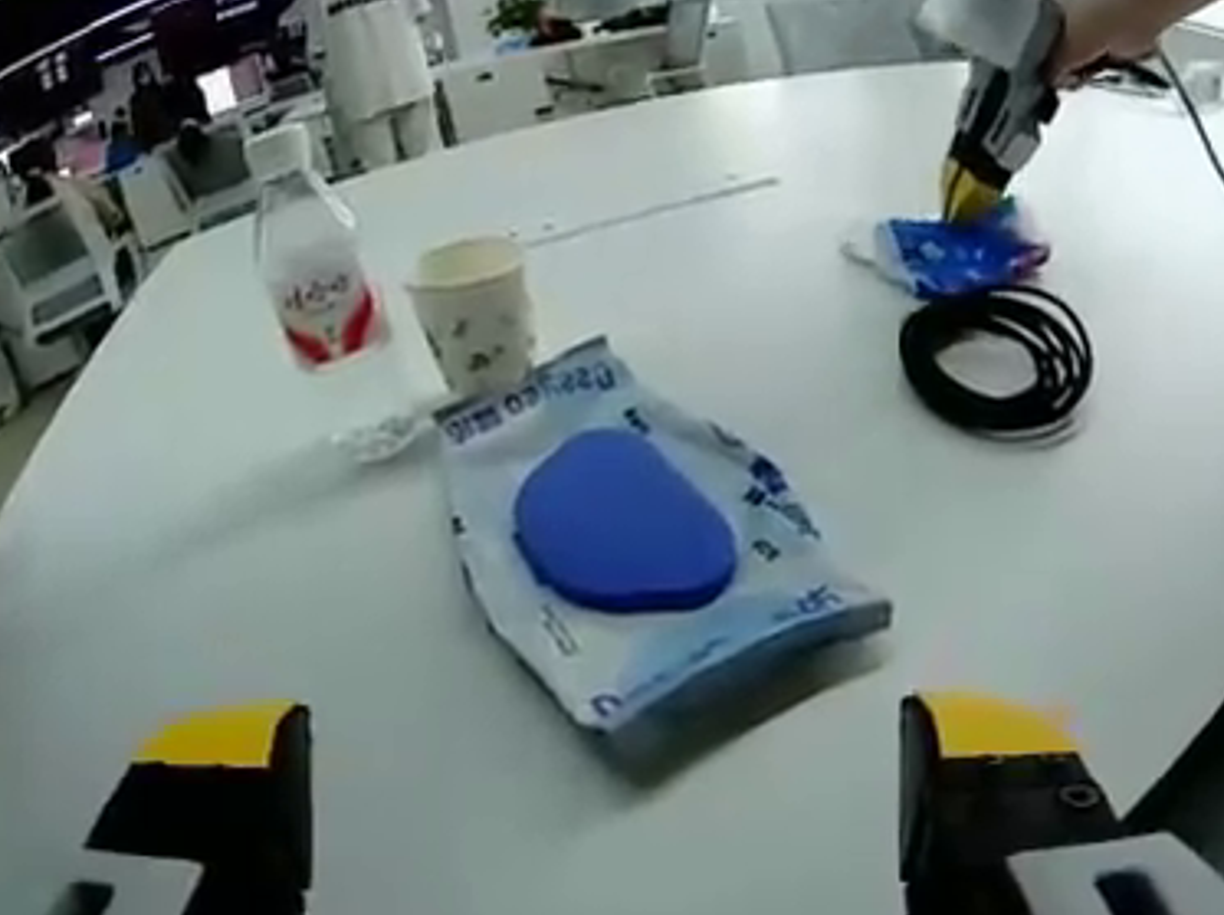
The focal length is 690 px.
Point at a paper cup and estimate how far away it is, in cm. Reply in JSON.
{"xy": [470, 306], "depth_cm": 32.7}
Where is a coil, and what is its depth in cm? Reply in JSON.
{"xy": [995, 355], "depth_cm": 33.3}
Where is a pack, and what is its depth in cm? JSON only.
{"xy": [969, 250], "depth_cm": 40.8}
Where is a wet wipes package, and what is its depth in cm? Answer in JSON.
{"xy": [644, 549], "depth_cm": 25.4}
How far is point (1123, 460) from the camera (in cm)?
25.0
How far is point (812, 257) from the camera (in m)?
0.476
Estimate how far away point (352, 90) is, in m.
2.472
